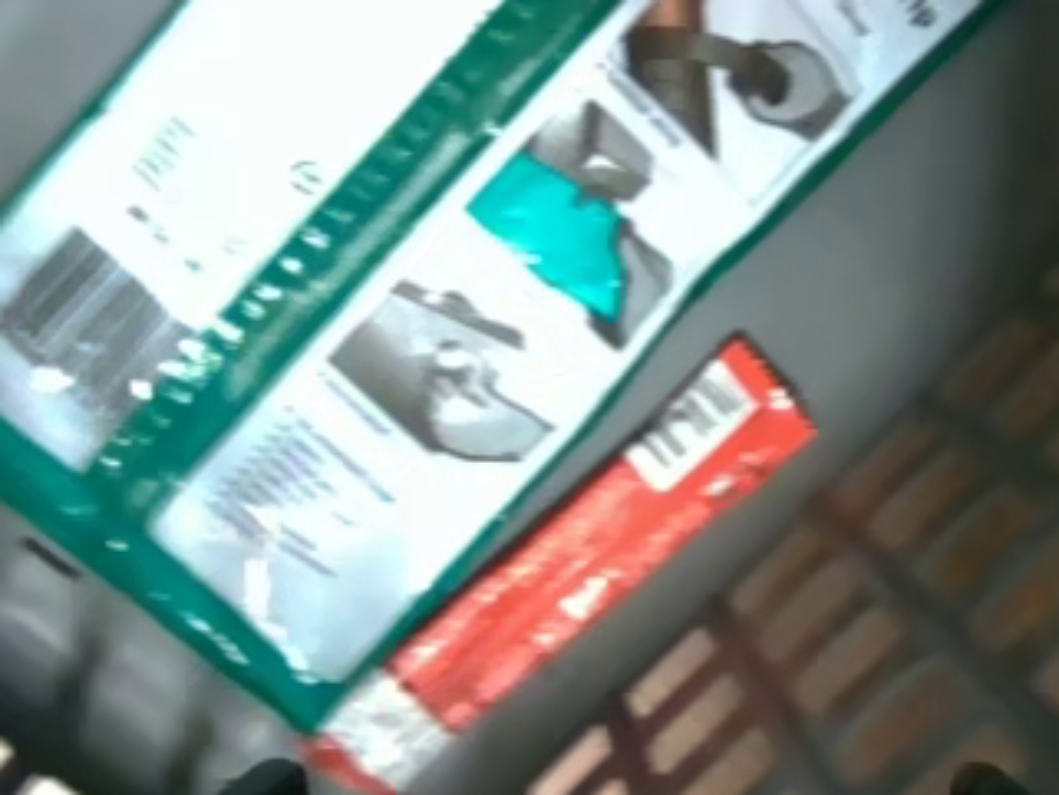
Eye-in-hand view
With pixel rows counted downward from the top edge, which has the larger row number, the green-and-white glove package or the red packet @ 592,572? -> the red packet
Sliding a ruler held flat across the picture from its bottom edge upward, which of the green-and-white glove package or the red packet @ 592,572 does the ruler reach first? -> the red packet
